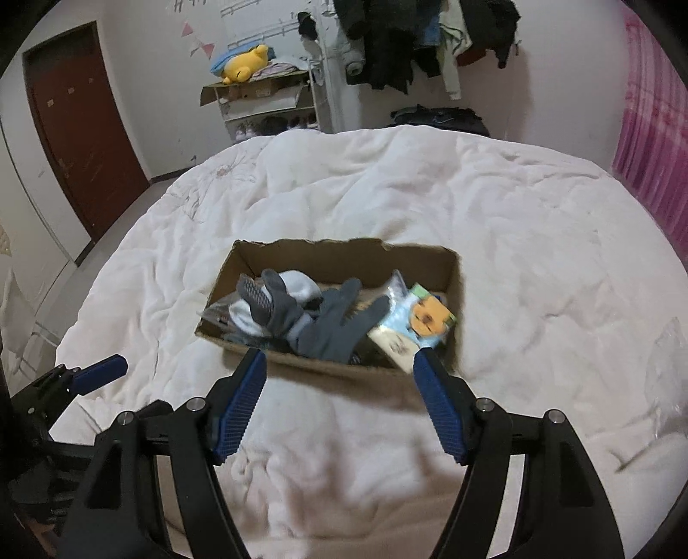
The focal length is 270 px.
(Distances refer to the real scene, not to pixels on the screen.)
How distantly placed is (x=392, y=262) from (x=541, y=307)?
223 mm

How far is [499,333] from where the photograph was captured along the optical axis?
0.27m

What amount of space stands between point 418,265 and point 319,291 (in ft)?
0.36

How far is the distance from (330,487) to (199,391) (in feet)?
0.52

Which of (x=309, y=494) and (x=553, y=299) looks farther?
(x=553, y=299)

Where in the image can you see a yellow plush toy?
(244, 65)

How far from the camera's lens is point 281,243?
11.73 inches

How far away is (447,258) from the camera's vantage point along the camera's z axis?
250mm

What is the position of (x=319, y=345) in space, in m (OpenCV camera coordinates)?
(-0.018, 0.052, 0.222)

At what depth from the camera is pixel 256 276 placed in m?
0.33

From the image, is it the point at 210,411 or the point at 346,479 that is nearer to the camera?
the point at 210,411

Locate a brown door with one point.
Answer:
[81,129]

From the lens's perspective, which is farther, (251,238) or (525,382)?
(251,238)

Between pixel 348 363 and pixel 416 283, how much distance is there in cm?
12.5

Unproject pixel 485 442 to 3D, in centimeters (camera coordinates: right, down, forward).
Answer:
(4.2, 4.6, 5.8)

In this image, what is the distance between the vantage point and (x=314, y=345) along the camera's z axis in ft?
0.73

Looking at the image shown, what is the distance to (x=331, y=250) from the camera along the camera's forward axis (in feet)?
0.94

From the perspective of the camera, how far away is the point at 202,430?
0.213ft

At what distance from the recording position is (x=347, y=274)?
303mm
